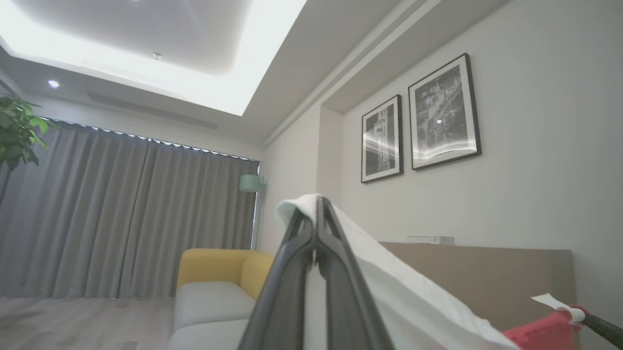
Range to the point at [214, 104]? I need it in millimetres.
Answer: 2863 millimetres.
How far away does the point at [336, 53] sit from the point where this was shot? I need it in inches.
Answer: 75.3 inches.
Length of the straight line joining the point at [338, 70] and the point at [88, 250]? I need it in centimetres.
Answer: 343.5 centimetres.
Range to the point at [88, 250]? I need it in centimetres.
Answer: 271.4 centimetres.
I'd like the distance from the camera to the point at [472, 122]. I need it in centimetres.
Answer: 109.2 centimetres.
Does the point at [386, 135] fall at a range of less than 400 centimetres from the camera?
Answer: Yes.
